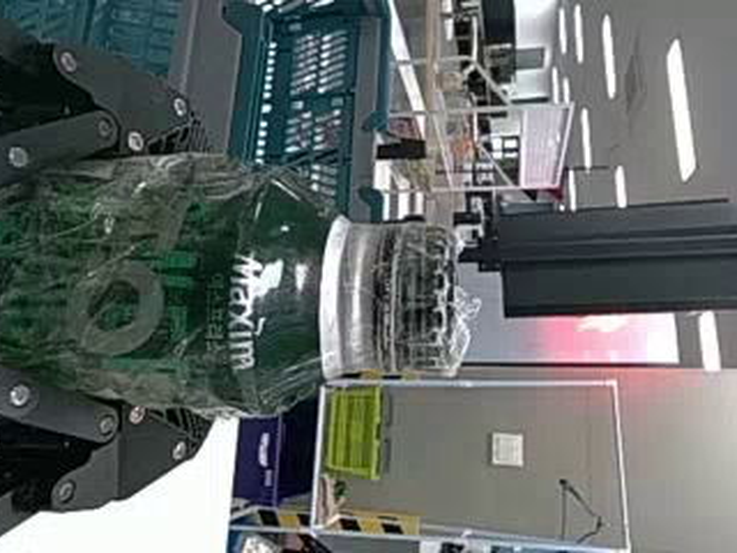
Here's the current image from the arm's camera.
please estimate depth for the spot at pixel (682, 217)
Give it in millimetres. 1416 millimetres
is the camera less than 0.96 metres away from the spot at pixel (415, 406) no
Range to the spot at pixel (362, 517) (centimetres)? 204.5 centimetres
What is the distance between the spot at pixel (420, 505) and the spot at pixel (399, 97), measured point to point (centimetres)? 450.5 centimetres
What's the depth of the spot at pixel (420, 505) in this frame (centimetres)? 207.4 centimetres
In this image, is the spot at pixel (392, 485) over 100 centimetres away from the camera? yes
